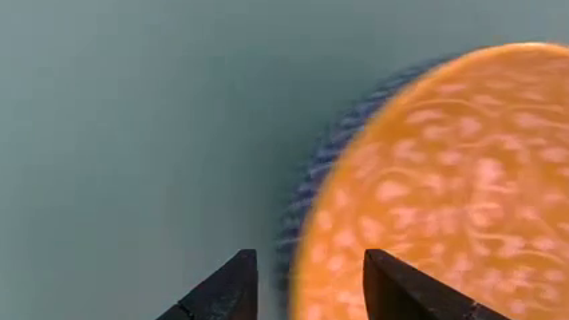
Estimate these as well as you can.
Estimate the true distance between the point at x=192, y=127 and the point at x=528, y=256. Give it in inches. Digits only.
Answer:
5.4
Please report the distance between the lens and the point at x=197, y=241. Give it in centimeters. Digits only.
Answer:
16.3
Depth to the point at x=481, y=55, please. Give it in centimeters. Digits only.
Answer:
13.1
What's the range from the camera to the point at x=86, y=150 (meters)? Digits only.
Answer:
0.143
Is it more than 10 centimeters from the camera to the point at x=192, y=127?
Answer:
Yes
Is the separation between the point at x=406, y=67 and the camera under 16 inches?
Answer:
Yes
